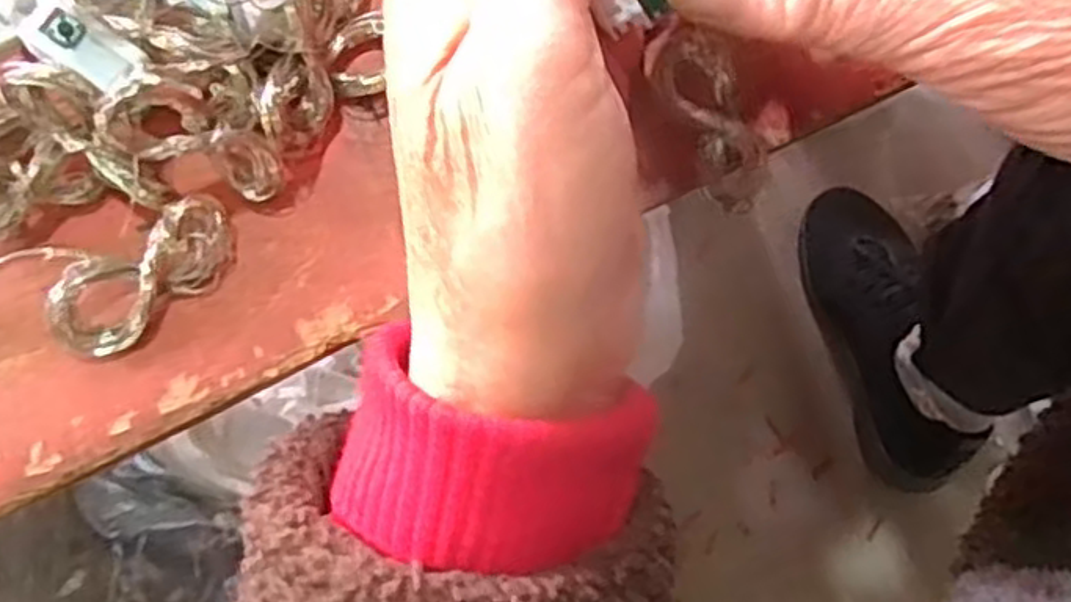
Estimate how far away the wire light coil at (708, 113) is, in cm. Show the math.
Opposite edges: (664, 25), (754, 199)
Actual size ≈ 4.9 cm
Size in pixels = √((754 - 664)² + (199 - 25)²) = 196 px
Focal length ≈ 960 px
Distance = focal length · actual size / size in pixels = 960 · 4.9 / 196 = 24.0 cm
